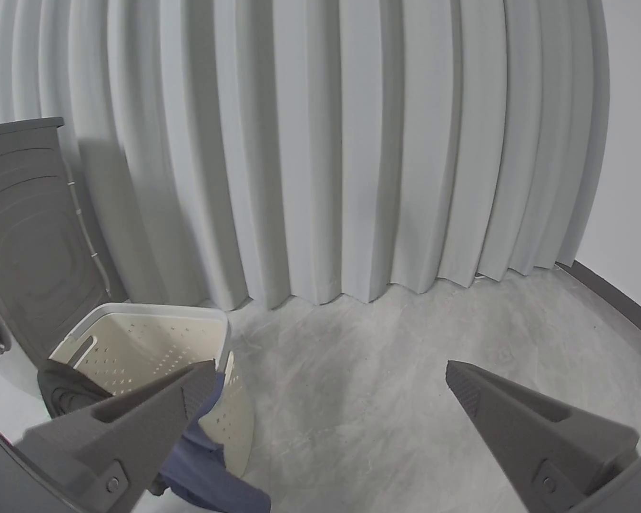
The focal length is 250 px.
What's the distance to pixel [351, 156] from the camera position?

77.6 centimetres

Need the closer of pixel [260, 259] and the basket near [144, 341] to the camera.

the basket near [144, 341]

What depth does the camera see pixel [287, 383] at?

70.6 centimetres

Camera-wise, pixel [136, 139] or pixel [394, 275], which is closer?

pixel [136, 139]

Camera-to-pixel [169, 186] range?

79.4 centimetres

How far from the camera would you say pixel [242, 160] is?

71.3 centimetres

